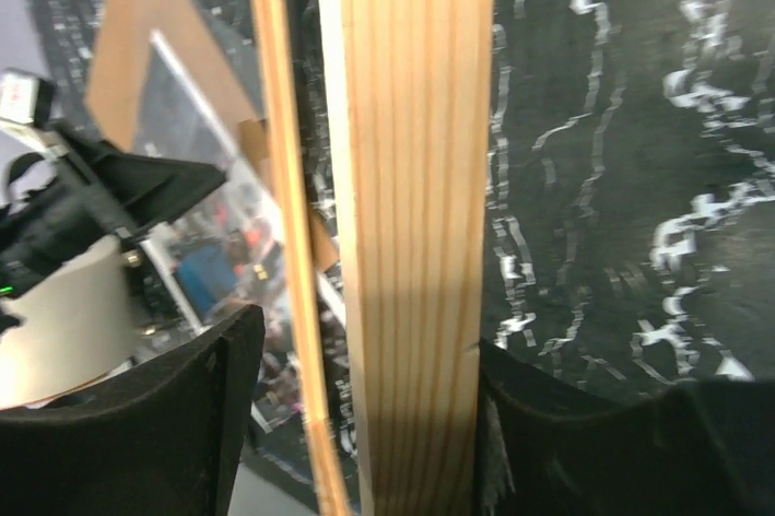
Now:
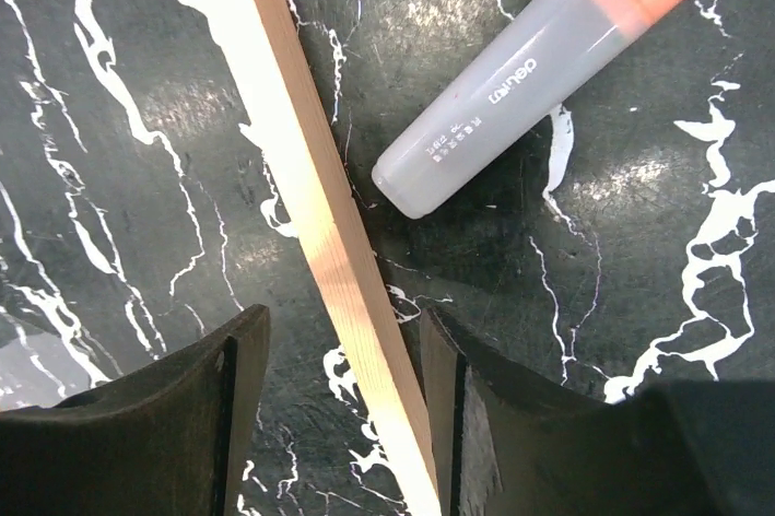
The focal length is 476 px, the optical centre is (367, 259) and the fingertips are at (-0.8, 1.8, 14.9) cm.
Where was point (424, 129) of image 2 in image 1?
out of view
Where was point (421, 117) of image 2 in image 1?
out of view
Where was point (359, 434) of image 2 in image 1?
[658, 307]
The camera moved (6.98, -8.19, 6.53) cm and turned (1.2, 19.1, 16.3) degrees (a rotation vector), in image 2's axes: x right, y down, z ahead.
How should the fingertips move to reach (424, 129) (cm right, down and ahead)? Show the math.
Same point in image 1: out of view, so can't triangulate
Depth by eye ≈ 13.5 cm
Right of the camera = (x - centre x) × depth / focal length = (424 - 367) × 13.5 / 476 = 1.6 cm
Down from the camera = (y - centre y) × depth / focal length = (129 - 259) × 13.5 / 476 = -3.7 cm
Offset = (right, down, depth) - fingertips = (1.6, -3.7, 13.5) - (-0.8, 1.8, 14.9) = (2.4, -5.5, -1.4) cm
Would closing now pinch that exact spot? no
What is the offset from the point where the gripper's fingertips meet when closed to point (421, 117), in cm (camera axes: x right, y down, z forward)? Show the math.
Same point in image 1: out of view, so can't triangulate
Depth by eye ≈ 13.5 cm
Right of the camera = (x - centre x) × depth / focal length = (421 - 367) × 13.5 / 476 = 1.5 cm
Down from the camera = (y - centre y) × depth / focal length = (117 - 259) × 13.5 / 476 = -4.0 cm
Offset = (right, down, depth) - fingertips = (1.5, -4.0, 13.5) - (-0.8, 1.8, 14.9) = (2.3, -5.8, -1.4) cm
Would closing now pinch that exact spot? no
